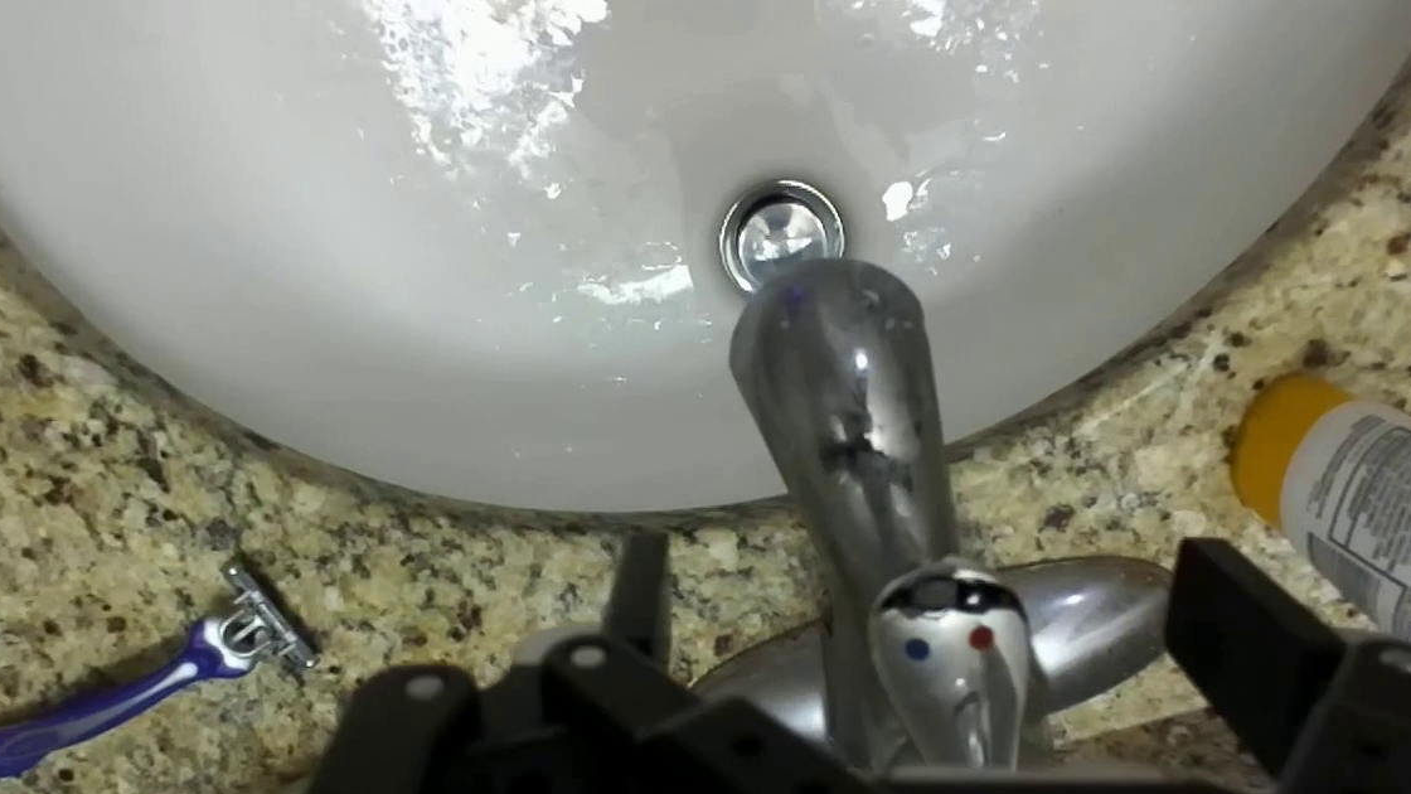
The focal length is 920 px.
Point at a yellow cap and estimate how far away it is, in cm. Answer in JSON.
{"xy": [1278, 441], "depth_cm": 24.6}
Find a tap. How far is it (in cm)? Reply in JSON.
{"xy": [858, 405], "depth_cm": 18.8}
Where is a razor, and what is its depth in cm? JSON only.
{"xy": [112, 706], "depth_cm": 26.9}
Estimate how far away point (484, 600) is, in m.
0.285
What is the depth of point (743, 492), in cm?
28.3
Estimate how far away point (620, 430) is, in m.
0.276
